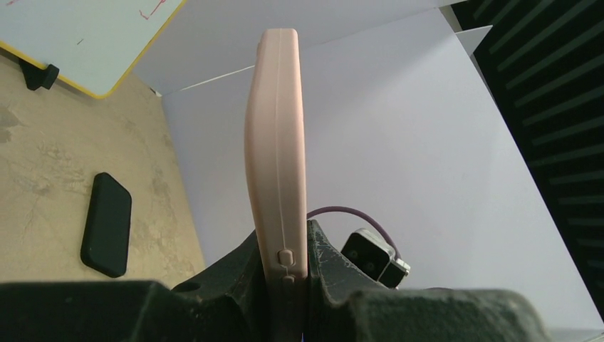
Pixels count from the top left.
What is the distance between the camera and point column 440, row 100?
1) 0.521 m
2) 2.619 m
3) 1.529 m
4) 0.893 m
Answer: 4
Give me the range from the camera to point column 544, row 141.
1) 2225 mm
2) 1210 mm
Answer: 1
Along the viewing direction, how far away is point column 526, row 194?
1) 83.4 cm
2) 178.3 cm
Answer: 1
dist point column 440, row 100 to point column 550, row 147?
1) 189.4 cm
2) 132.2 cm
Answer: 1
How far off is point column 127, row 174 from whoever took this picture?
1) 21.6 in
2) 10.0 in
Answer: 1
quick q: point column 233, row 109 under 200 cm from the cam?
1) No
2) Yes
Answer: 2
